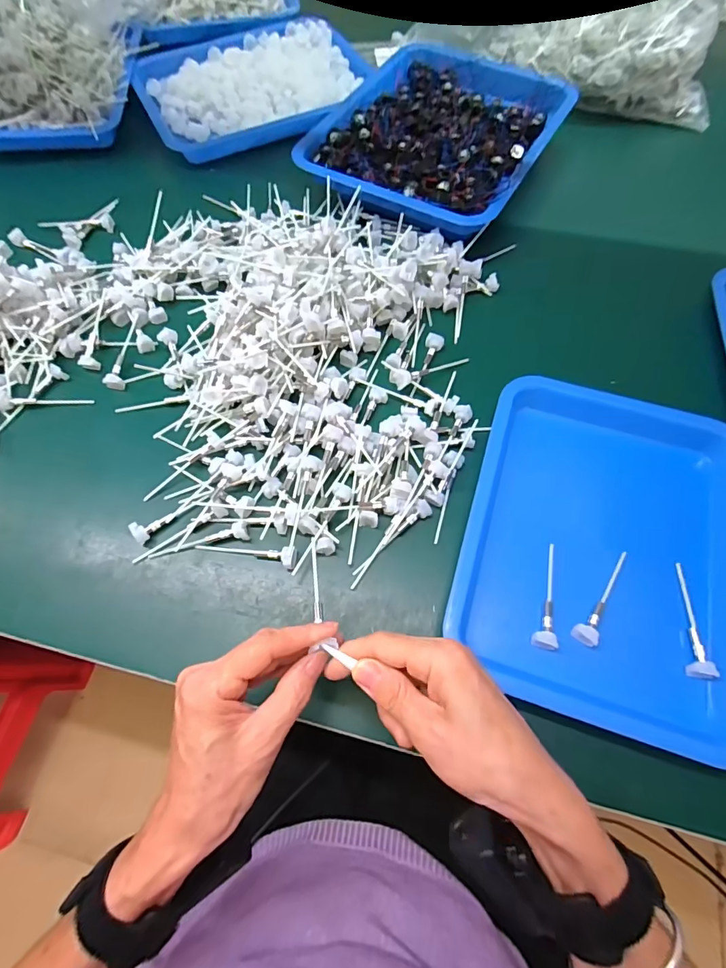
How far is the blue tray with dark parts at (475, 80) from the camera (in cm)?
56.5
